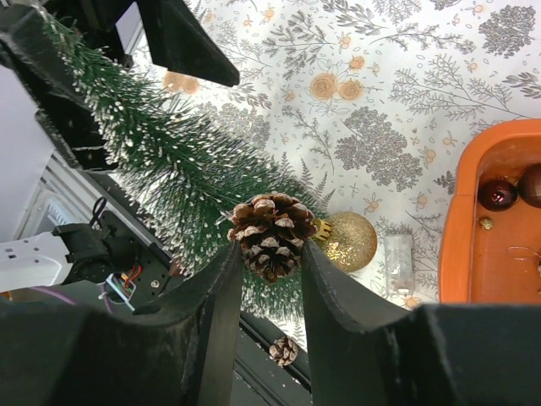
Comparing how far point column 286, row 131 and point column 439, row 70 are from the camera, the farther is point column 286, row 131.
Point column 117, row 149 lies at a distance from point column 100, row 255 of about 41.2 centimeters.
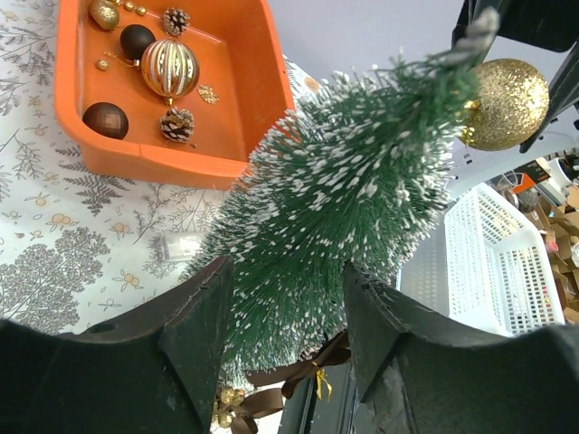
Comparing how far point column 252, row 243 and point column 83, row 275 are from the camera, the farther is point column 83, row 275.
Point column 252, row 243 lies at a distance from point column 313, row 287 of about 3.5 centimeters.
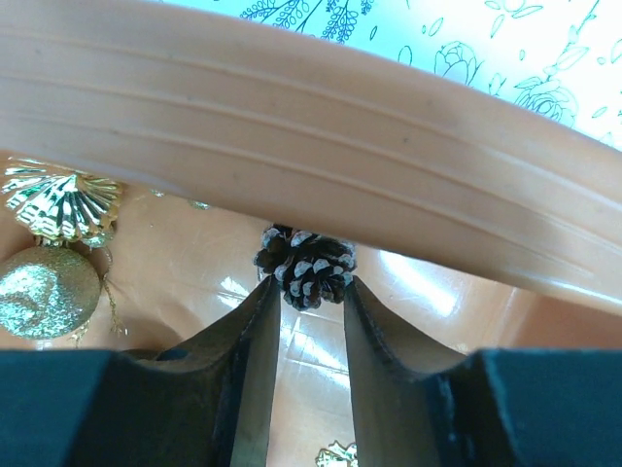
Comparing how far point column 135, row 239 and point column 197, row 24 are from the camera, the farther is point column 135, row 239.
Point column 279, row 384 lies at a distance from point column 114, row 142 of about 16.6 centimeters.
